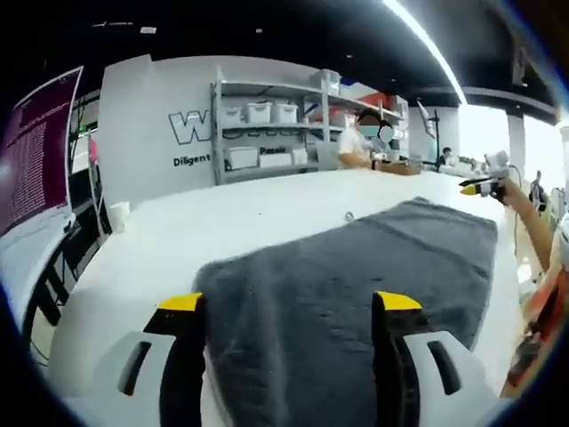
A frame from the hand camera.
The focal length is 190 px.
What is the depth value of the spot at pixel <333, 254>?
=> 28.8 cm
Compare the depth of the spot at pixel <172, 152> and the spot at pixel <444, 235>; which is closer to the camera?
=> The spot at pixel <444, 235>
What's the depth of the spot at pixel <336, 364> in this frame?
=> 11.7 cm
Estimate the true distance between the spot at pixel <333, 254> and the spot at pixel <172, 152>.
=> 261.4 cm
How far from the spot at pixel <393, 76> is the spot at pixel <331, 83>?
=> 214.7 cm
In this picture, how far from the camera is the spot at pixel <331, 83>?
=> 244.1 cm
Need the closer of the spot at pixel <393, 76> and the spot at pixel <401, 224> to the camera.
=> The spot at pixel <401, 224>
